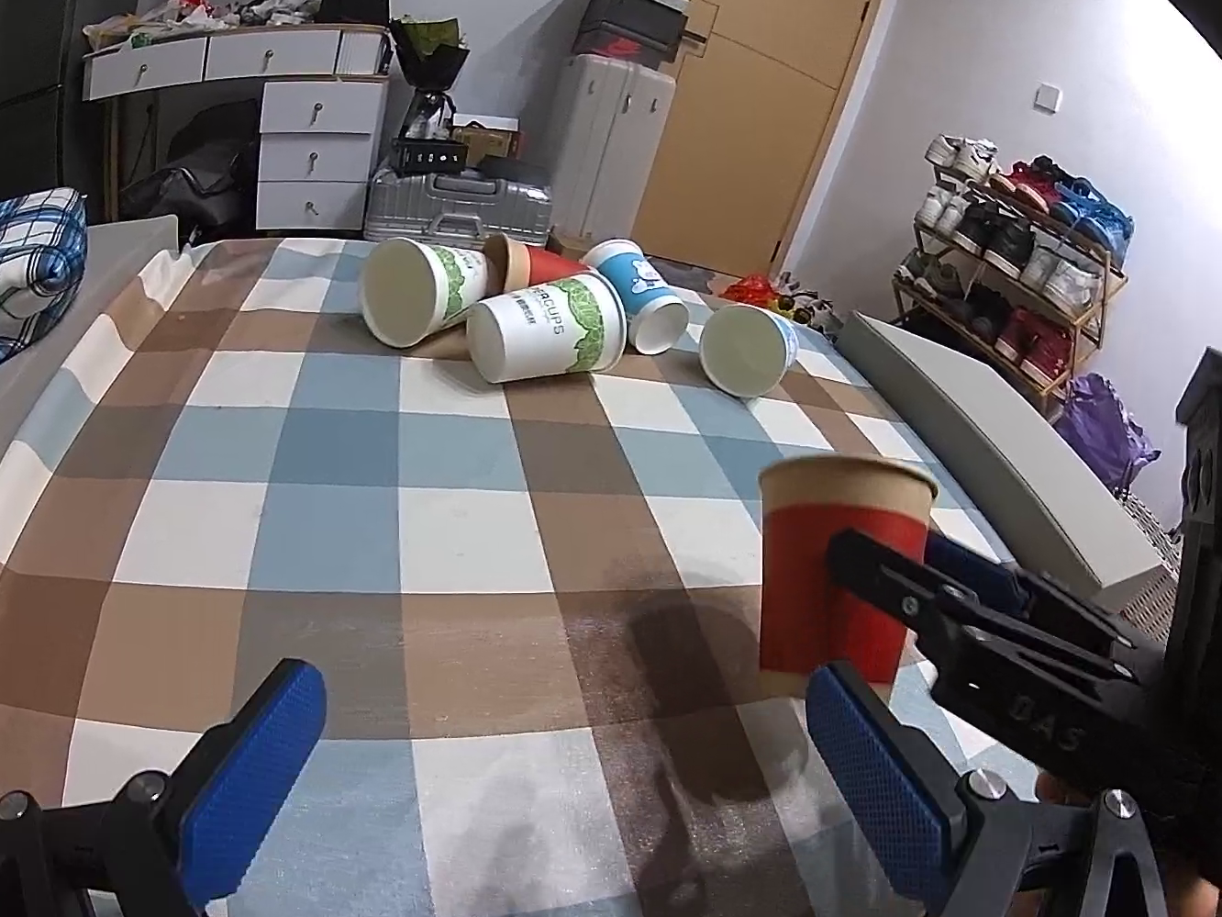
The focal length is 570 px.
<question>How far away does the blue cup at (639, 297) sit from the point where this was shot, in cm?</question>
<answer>40.3 centimetres</answer>
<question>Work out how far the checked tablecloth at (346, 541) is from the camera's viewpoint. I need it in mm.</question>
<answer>226 millimetres</answer>
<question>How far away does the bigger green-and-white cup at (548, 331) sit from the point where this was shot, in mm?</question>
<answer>321 millimetres</answer>
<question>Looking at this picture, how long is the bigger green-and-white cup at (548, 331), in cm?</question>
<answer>9.9 centimetres</answer>
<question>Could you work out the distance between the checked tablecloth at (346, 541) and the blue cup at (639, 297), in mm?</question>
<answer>288 millimetres</answer>
